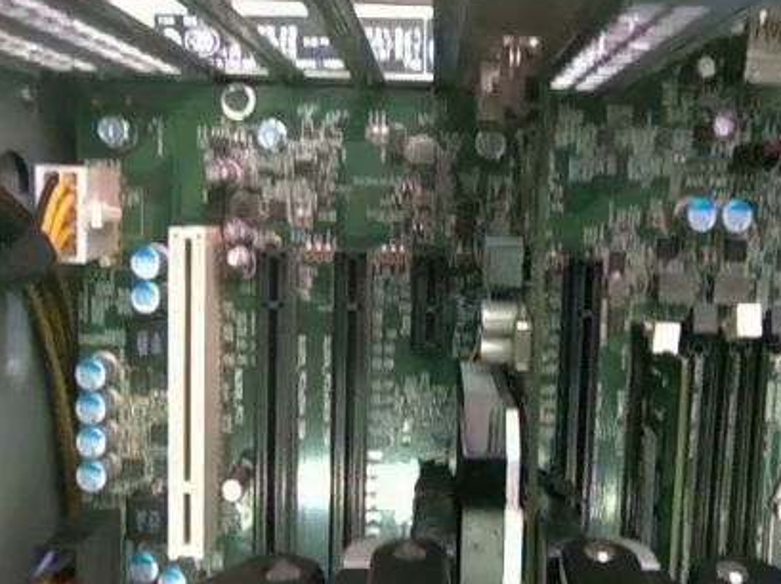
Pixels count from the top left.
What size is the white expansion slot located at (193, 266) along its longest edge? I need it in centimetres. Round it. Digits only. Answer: 9
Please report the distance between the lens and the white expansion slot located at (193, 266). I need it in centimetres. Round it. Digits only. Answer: 19
